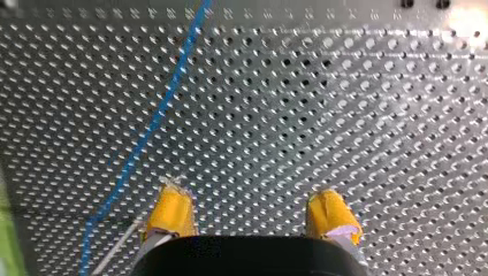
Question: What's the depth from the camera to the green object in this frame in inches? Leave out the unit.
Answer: 22.0

